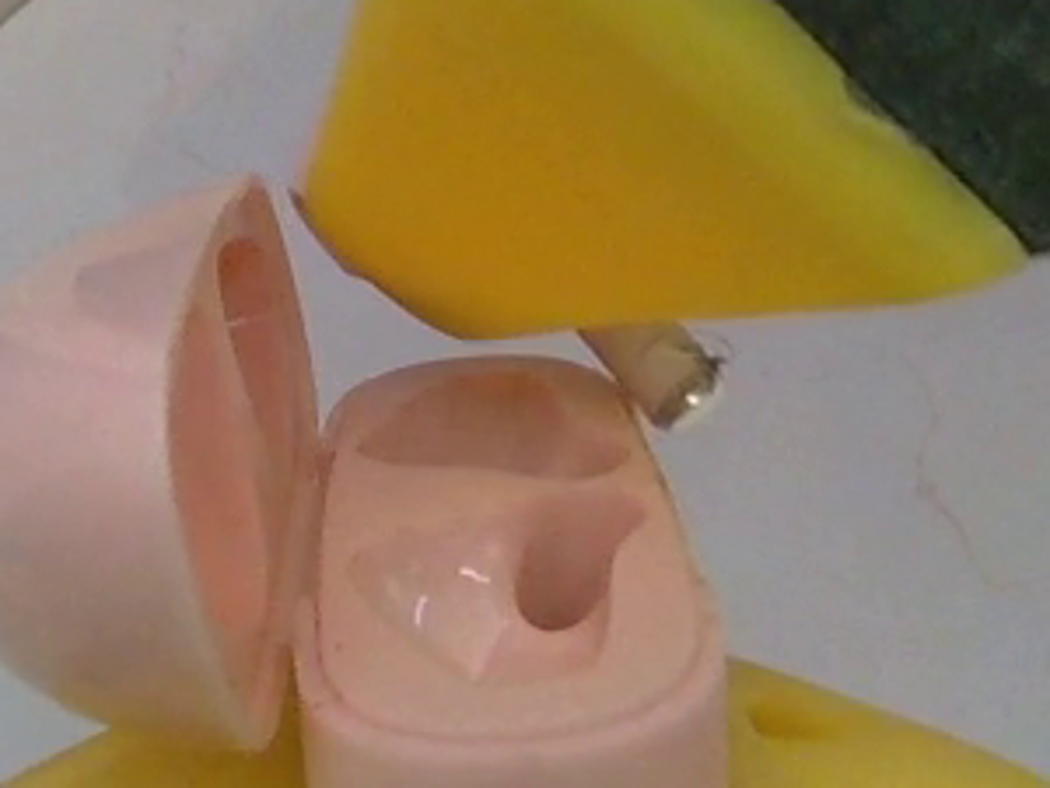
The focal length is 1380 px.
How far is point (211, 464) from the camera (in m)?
0.065
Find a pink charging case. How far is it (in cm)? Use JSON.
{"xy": [470, 576], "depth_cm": 7.1}
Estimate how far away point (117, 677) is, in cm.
6.1
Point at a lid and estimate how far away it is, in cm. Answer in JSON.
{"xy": [120, 439], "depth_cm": 5.8}
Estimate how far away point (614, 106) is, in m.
0.062
